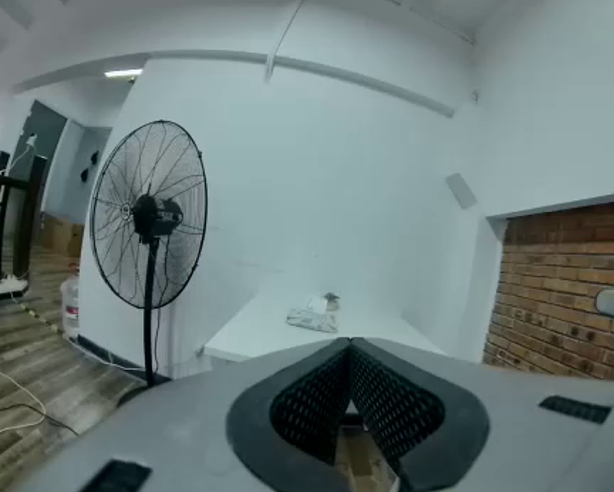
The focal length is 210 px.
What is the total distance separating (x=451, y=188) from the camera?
3.533 ft

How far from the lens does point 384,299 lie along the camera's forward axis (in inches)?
42.51

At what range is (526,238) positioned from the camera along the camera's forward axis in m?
0.751

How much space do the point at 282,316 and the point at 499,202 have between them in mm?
1206

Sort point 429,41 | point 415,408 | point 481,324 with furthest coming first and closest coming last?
point 429,41
point 481,324
point 415,408

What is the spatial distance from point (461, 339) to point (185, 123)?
6.462 feet

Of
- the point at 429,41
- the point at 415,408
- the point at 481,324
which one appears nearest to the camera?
the point at 415,408

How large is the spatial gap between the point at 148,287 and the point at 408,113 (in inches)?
65.71

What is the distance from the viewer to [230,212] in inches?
43.05

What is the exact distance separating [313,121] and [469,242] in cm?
111.2

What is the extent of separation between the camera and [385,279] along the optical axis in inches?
42.60

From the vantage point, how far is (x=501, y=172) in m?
0.836

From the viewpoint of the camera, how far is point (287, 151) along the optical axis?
43.15 inches

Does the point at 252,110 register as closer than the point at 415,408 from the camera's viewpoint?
No

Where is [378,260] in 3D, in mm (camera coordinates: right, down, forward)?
(375, 82, 1085)

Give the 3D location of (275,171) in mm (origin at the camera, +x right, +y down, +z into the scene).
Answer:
(-174, -388, 1095)

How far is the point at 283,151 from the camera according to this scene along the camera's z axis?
1.096 meters

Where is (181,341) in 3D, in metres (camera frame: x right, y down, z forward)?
(-0.698, 0.521, 1.081)

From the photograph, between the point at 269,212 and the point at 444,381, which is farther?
the point at 269,212

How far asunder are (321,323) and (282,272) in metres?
0.411

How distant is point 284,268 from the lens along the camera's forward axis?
3.568 ft

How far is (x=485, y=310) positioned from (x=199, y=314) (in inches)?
60.53

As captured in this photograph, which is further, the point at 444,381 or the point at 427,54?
the point at 427,54
